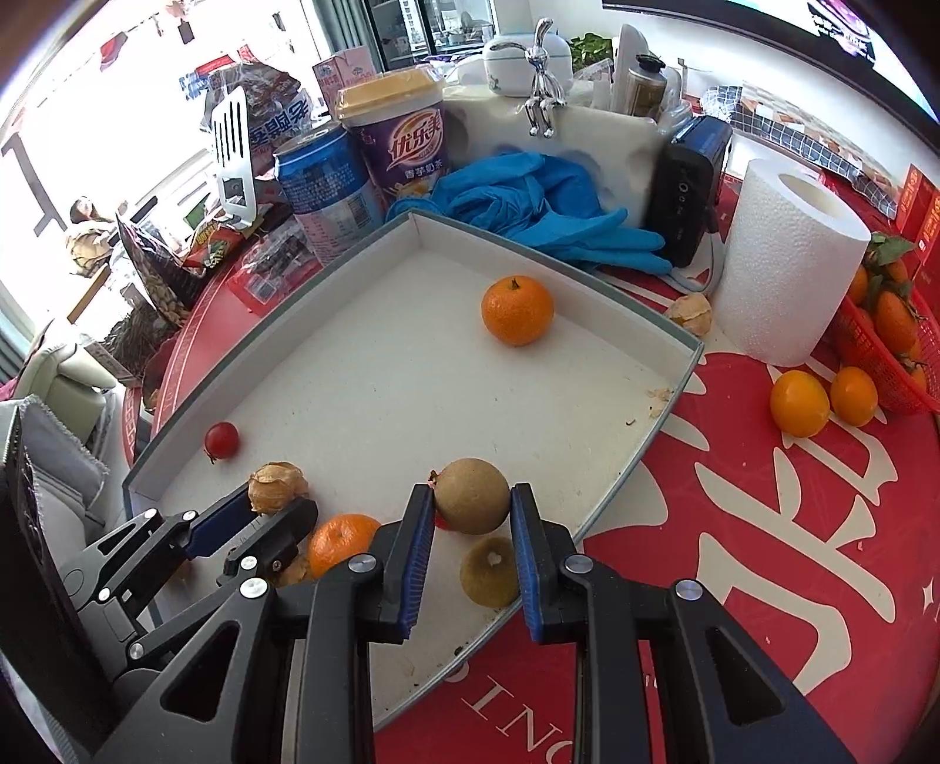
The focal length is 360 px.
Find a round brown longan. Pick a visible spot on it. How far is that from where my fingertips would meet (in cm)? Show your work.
Where the fingertips would meet: pixel (476, 502), depth ≈ 12.9 cm
Round brown longan: pixel (472, 495), depth ≈ 10.7 cm
Ahead = object depth - fingertip depth = 10.7 - 12.9 = -2.2 cm
Right of the fingertips ≈ -0.2 cm
Down from the fingertips ≈ -0.8 cm
Total distance = √(ahead² + right² + down²) = √((-2.2)² + (-0.2)² + (-0.8)²) = 2.3 cm
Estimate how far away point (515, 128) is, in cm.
19.2
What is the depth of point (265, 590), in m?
0.062
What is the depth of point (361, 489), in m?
0.162
